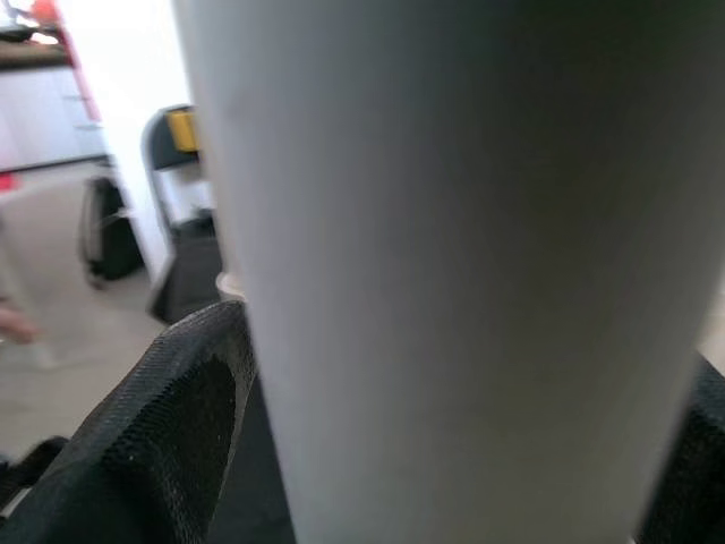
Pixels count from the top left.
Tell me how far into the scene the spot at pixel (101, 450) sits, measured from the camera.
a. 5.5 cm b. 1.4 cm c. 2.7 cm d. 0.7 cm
a
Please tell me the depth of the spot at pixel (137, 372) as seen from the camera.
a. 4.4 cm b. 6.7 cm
b
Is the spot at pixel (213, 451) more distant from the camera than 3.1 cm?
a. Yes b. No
a
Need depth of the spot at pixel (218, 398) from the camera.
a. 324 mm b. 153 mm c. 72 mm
c
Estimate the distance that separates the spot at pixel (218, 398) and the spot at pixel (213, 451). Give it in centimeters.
0.8 cm
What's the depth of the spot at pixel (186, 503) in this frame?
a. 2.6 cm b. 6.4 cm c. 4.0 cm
b
